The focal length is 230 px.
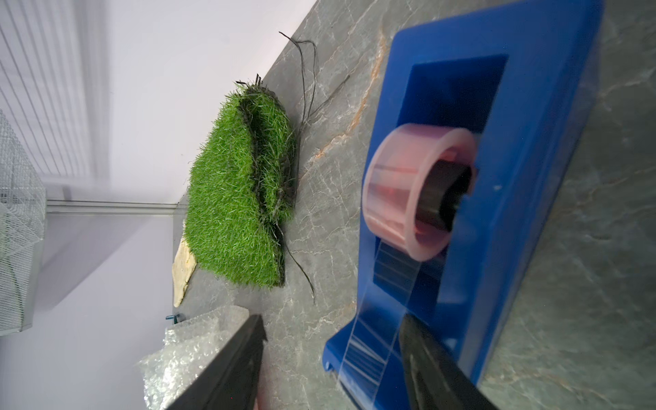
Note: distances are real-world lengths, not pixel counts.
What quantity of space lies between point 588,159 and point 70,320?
1042 mm

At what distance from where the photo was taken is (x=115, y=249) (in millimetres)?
722

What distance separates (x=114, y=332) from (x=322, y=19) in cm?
93.3

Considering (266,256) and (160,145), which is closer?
(266,256)

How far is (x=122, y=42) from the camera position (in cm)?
28.2

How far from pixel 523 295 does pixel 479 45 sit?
0.103 m

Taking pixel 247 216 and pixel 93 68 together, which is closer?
pixel 247 216

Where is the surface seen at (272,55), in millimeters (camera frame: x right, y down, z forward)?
(-79, -188, 321)

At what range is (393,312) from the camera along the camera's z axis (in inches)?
3.99

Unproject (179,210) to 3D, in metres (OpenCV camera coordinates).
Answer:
(-0.485, 0.032, 0.747)

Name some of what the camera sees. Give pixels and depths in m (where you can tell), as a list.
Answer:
- clear strip (376, 330)
- pink roll (400, 188): 0.071 m

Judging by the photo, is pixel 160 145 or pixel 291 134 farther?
pixel 160 145

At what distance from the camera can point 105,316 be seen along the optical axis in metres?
0.674

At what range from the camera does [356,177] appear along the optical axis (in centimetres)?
18.7

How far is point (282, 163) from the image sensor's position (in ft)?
0.777

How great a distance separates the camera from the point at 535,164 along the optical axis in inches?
2.51

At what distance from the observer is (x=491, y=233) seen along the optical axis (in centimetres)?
6.6
